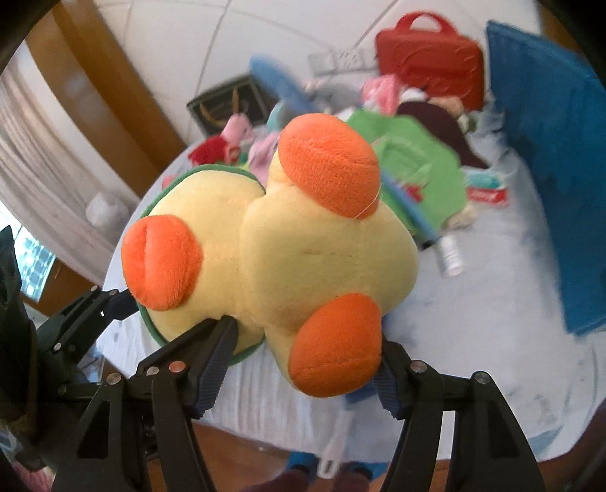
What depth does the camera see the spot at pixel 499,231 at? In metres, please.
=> Around 0.270 m
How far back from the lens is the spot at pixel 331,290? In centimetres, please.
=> Around 10.8 cm
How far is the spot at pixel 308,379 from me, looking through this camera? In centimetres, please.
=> Around 8.6 cm
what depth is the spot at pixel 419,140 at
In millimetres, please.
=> Around 302 mm
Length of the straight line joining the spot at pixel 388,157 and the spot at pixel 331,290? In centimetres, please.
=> Around 26.1 cm
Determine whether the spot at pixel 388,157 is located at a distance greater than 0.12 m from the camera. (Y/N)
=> Y
